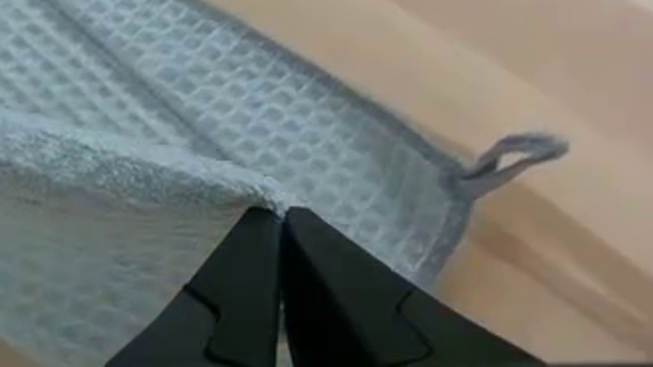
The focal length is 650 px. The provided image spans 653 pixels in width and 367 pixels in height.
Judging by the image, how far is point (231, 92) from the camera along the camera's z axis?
0.204m

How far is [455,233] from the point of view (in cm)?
19.5

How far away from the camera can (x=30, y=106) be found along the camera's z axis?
0.200m

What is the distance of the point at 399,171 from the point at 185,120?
68 mm

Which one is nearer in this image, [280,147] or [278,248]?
[278,248]

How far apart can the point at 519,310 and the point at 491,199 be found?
0.032m

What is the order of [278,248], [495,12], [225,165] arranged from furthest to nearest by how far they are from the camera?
[495,12] > [225,165] > [278,248]

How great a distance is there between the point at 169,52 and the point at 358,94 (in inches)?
2.48

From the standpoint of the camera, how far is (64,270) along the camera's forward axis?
17.7cm

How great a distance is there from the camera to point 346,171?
0.648ft

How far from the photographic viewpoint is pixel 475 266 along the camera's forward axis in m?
0.196

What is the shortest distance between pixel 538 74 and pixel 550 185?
36 mm

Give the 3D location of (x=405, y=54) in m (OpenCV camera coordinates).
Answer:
(0.025, -0.042, 0.213)

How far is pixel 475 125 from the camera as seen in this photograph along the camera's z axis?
208mm

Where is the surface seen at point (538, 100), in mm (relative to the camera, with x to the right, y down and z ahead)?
(65, -26, 210)

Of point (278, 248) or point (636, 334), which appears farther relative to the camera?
point (636, 334)

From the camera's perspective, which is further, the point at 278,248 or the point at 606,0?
the point at 606,0

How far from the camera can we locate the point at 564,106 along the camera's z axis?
210 mm

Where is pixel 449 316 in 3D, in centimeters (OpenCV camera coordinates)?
(1.3, 1.4, 7.3)

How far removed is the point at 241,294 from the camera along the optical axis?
0.243ft

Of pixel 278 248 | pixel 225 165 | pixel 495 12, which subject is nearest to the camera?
pixel 278 248

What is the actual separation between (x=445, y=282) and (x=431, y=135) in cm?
4.4

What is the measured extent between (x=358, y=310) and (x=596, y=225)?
148 mm
